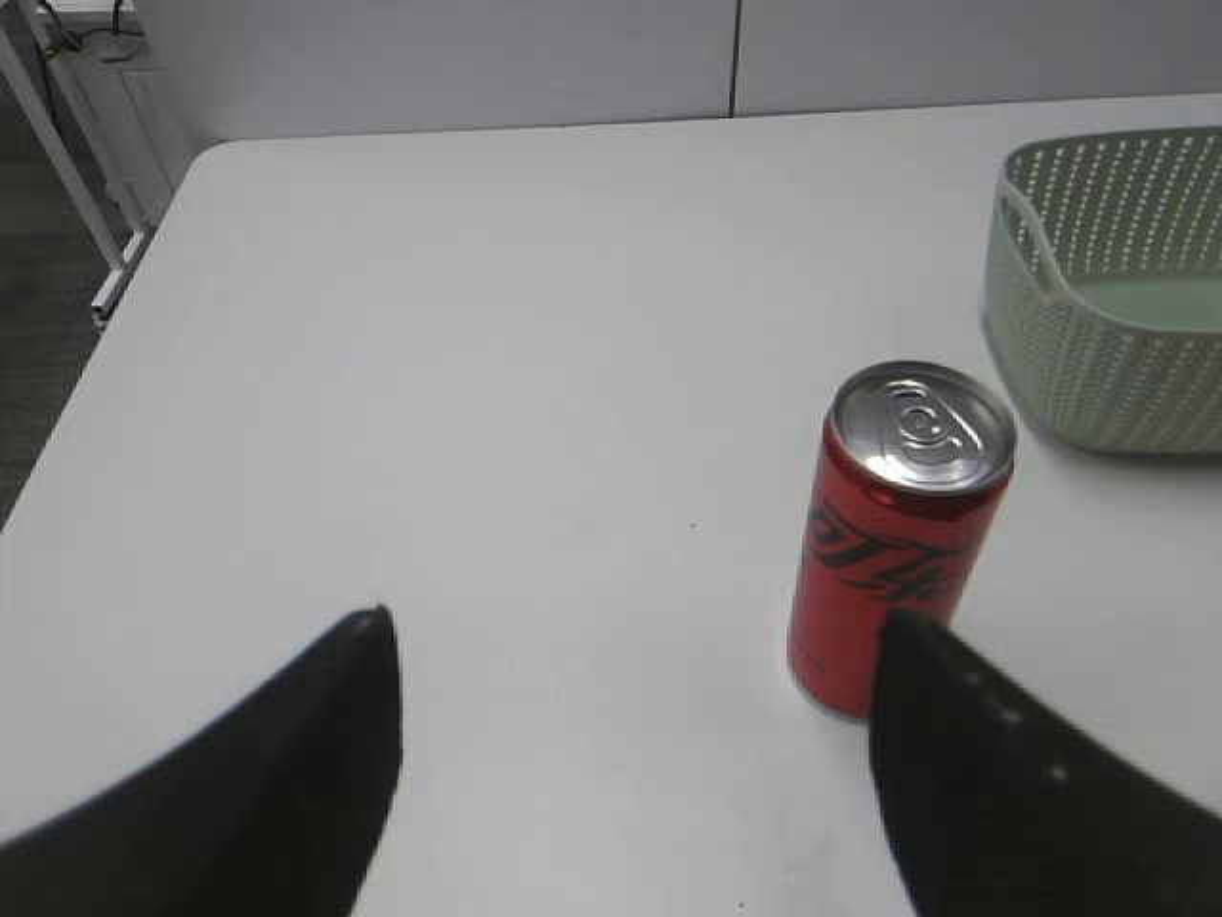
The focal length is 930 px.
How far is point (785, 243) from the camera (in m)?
0.581
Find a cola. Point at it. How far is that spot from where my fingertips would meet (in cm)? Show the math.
Where the fingertips would meet: at (633, 685), depth ≈ 12.0 cm
Cola: at (898, 541), depth ≈ 27.8 cm
Forward = object depth - fingertip depth = 27.8 - 12.0 = 15.8 cm
Right of the fingertips ≈ 8.1 cm
Down from the fingertips ≈ 0.0 cm
Straight-line distance = √(forward² + right² + down²) = √(15.8² + 8.1² + 0.0²) = 17.8 cm
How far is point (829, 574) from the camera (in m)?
0.308
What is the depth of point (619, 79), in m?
0.655
